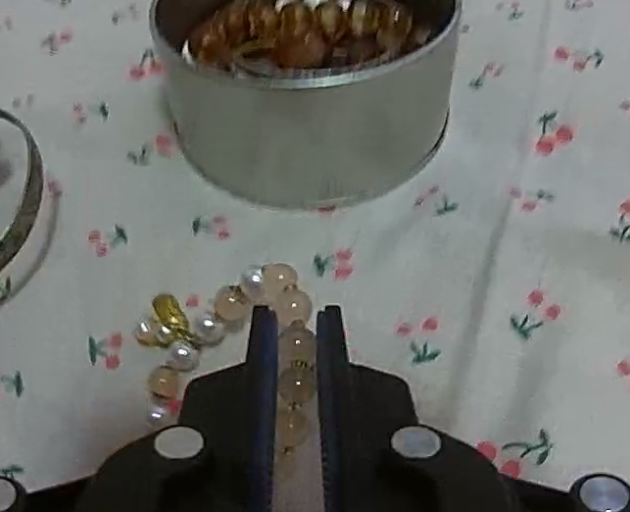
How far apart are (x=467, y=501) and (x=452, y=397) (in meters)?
0.071

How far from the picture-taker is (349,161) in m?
0.171

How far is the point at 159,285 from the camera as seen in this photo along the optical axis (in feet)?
0.545

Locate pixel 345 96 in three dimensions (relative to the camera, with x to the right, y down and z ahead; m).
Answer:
(0.008, -0.041, 0.152)

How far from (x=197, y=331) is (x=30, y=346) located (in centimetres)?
5.0

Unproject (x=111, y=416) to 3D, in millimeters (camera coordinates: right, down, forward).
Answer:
(-52, 43, 148)

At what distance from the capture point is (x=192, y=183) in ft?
0.612

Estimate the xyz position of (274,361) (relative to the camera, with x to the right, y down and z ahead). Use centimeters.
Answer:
(-0.7, 1.9, 10.6)

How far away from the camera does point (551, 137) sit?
180mm

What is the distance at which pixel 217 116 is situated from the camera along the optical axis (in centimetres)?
16.4

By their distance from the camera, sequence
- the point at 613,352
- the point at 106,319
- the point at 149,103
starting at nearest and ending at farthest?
1. the point at 613,352
2. the point at 106,319
3. the point at 149,103

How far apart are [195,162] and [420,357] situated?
94 mm

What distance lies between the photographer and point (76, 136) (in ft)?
0.651

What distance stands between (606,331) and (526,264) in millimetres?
28

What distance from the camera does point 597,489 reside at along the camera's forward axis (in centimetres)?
7.2

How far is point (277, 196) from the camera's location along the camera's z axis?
18.0cm

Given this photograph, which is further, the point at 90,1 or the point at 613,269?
the point at 90,1

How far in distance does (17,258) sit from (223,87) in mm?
84

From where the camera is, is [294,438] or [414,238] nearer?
[294,438]

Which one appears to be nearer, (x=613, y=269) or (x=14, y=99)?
(x=613, y=269)

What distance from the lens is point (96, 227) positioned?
176mm

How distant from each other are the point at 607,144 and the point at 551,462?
102 mm

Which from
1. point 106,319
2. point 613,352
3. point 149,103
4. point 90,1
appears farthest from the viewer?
point 90,1
